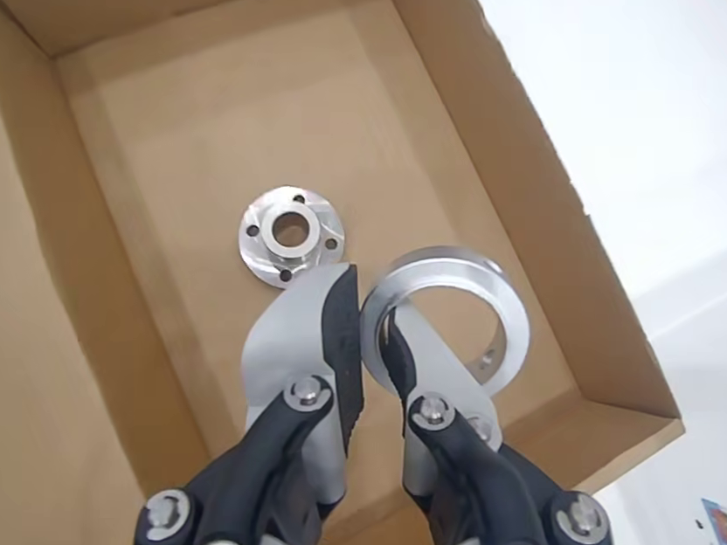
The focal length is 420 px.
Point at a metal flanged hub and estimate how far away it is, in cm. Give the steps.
Pixel: (293, 231)
Endpoints: (242, 256), (334, 211)
Size in pixels = sqrt((334 - 242)^2 + (256 - 211)^2) = 102 px
True size: about 5.6 cm
Depth = focal length * true size / size in pixels = 420 * 5.6 / 102 = 23.1 cm
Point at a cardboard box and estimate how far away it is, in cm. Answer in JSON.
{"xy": [40, 147], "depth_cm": 18.2}
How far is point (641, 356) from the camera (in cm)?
18.8
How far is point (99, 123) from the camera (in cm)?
22.7
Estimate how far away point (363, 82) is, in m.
0.25
